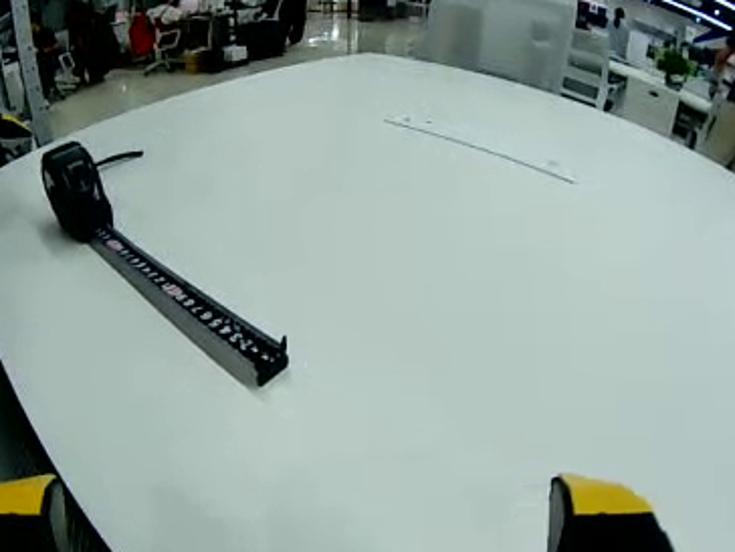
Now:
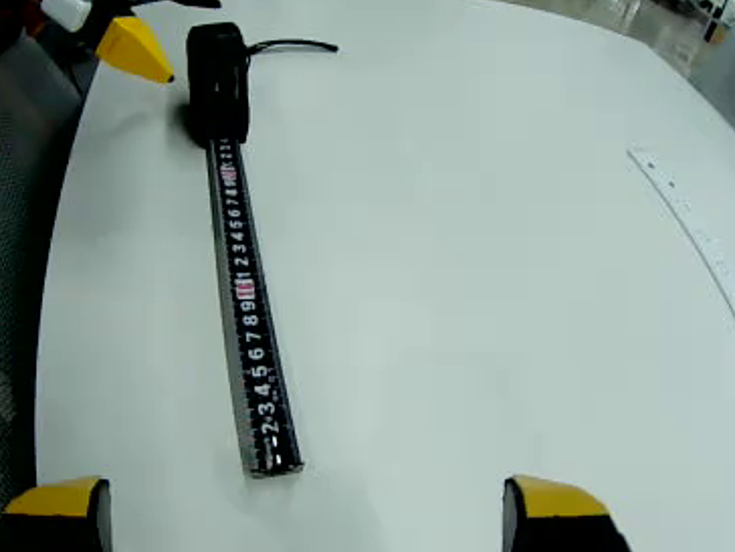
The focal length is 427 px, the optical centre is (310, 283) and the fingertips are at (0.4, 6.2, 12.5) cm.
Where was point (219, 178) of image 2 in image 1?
[111, 251]
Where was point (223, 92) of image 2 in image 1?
[89, 190]
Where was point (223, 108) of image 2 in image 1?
[90, 208]
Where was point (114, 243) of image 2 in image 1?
[48, 320]
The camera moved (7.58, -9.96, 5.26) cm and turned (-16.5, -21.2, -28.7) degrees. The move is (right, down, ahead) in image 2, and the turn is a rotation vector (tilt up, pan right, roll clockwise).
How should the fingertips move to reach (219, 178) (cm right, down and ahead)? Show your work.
Same point in image 1: (111, 251)
Lens distortion: too large to triangulate
Estimated depth ~ 28.6 cm
Right of the camera ~ -6.3 cm
Down from the camera ~ -7.3 cm
Offset = (right, down, depth) - fingertips = (-6.3, -7.3, 28.6) - (0.4, 6.2, 12.5) = (-6.7, -13.5, 16.1) cm
Is that point where the fingertips would close? no
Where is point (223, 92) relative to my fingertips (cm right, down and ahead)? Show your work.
Same point in image 1: (89, 190)
Lens distortion: too large to triangulate
Estimated depth ~ 28.7 cm
Right of the camera ~ -6.4 cm
Down from the camera ~ -14.1 cm
Offset = (right, down, depth) - fingertips = (-6.4, -14.1, 28.7) - (0.4, 6.2, 12.5) = (-6.8, -20.3, 16.2) cm
Is that point where the fingertips would close? no
